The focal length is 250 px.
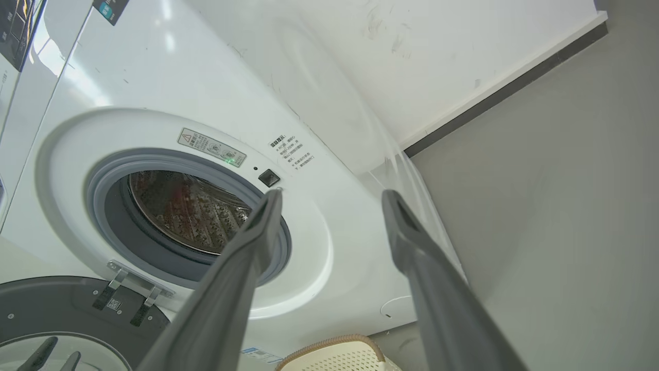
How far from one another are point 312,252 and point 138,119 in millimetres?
316

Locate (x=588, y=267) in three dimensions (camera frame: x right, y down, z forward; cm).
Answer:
(46.3, 15.5, 42.8)

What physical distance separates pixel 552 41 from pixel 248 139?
950 millimetres

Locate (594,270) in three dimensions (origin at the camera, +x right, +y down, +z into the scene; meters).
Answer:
(0.467, 0.157, 0.419)

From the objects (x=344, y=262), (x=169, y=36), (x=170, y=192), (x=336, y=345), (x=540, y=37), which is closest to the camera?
(x=169, y=36)

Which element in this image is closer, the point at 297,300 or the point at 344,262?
the point at 344,262

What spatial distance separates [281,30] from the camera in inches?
16.76

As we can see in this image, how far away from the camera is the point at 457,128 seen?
916 mm

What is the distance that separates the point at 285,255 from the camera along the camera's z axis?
449mm

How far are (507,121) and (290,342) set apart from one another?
0.890 m

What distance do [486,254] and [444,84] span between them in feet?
1.782

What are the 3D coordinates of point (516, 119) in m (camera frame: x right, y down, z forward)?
(0.572, -0.185, 0.754)

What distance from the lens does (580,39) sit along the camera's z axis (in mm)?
717

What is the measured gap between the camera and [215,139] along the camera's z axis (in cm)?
31.8

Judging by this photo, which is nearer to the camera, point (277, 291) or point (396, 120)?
point (277, 291)

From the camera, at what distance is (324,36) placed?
2.478 feet

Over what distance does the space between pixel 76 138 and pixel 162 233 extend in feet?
0.978

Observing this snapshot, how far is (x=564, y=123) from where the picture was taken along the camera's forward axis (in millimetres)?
637

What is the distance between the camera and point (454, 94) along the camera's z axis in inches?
33.03

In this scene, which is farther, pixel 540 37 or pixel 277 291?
pixel 540 37

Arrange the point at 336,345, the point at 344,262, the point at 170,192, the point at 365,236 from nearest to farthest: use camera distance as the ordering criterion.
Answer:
the point at 365,236, the point at 344,262, the point at 336,345, the point at 170,192

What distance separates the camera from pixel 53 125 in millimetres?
299

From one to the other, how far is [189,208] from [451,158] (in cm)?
82.9
